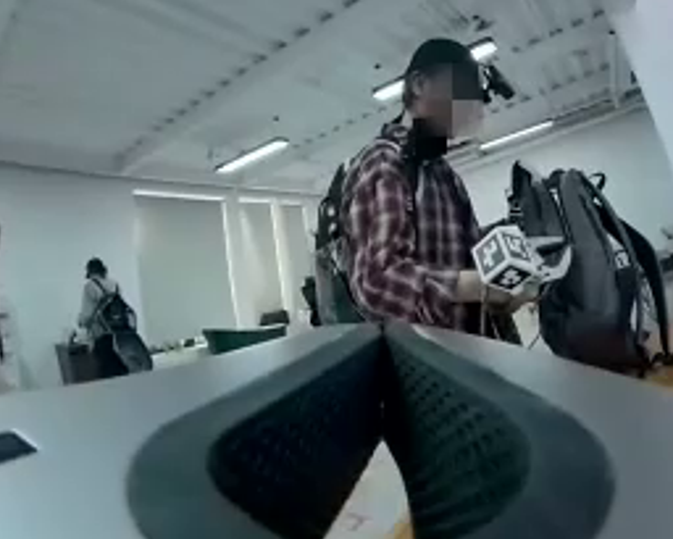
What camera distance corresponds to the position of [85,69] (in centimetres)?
271.5

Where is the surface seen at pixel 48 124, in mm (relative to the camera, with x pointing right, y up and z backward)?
(-3013, 1254, -3518)

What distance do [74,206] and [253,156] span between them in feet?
7.55

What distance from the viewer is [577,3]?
2.63 meters

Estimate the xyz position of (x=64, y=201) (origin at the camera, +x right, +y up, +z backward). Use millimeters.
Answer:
(-3266, 610, -4377)

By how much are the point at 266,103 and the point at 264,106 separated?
0.152 ft

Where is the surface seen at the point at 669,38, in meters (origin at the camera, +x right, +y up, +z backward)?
(2.920, 1.792, -2.342)

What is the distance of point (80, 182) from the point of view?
4.50 meters

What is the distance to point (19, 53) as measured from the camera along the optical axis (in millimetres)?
2336

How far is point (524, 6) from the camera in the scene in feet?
8.66

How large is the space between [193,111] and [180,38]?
1167 mm

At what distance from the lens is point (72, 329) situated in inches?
175.22

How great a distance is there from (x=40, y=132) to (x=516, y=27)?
16.500ft

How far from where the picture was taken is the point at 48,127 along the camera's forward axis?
3.58 metres

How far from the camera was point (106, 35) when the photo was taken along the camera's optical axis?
2.35 meters

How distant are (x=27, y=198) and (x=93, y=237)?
899 mm

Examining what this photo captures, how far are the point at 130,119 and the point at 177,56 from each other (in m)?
1.30

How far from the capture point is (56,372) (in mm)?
4280
